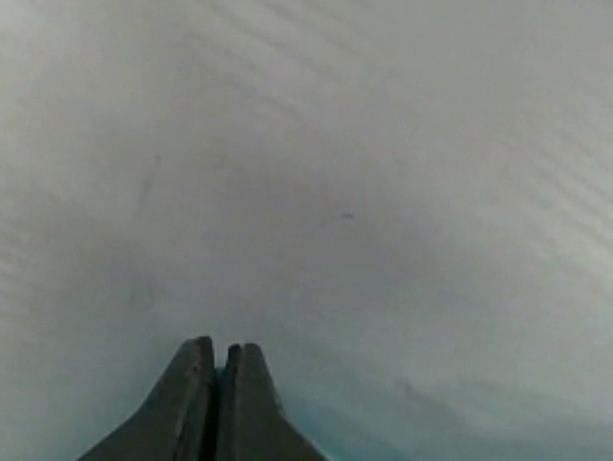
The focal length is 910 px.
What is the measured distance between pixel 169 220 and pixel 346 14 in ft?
0.157

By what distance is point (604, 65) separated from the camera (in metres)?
0.171

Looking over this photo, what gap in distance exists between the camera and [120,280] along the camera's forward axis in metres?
0.165

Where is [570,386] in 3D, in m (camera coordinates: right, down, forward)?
(0.055, 0.032, 0.190)

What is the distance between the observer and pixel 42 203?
15.9 centimetres

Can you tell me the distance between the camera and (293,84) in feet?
0.528

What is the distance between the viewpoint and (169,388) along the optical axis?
11.8cm

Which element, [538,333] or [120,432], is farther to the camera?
[538,333]

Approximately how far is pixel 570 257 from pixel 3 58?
0.368 feet

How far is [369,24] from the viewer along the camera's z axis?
160 mm

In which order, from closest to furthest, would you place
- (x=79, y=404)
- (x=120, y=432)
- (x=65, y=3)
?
(x=120, y=432) < (x=65, y=3) < (x=79, y=404)

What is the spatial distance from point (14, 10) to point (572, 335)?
0.123 meters

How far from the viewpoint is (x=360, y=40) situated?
161 millimetres

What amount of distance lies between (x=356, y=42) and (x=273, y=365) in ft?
0.206

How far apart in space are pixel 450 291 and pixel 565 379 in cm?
3.3

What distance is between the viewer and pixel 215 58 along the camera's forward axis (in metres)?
0.157

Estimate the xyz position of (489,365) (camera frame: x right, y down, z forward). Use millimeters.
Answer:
(37, 27, 185)

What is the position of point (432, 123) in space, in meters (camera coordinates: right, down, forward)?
(0.023, -0.019, 0.168)

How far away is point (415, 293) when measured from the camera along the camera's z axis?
0.580ft

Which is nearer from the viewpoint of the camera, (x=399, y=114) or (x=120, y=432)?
(x=120, y=432)

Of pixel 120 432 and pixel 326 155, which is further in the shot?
pixel 326 155

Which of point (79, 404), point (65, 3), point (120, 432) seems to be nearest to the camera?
point (120, 432)

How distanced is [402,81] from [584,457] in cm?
9.2
